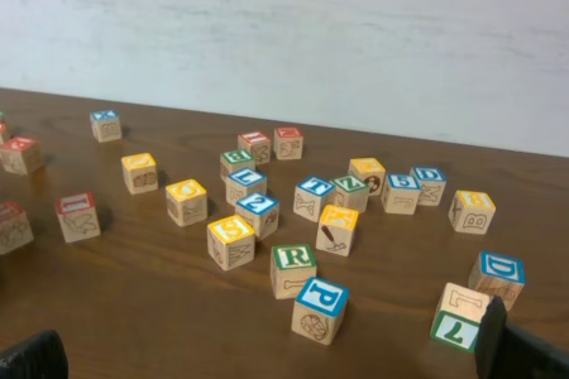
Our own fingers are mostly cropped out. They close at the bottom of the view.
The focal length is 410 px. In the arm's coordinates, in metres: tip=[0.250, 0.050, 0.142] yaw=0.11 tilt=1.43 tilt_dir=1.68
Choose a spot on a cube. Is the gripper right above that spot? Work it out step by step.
Cube: pixel (320, 301)
Where the gripper would land: below the picture
Gap right in the picture ≈ 0.039 m
Gap up in the picture ≈ 0.142 m
Picture right, in the arm's axes = (cos(yaw), sin(yaw)) = (cos(0.11), sin(0.11)) = (0.994, 0.110)
Picture up, in the arm's axes = (-sin(yaw), cos(yaw)) = (-0.110, 0.994)
Move = gap right × picture right + gap up × picture up = 0.039 × (0.994, 0.110) + 0.142 × (-0.110, 0.994) = (0.023, 0.145) m
Target = tip + move = (0.250, 0.050) + (0.023, 0.145) = (0.273, 0.195) m
Length of the move = √(0.023² + 0.145²) = 0.147 m
Lined up (within 0.02 m)? 0.147 ≥ 0.02, so no
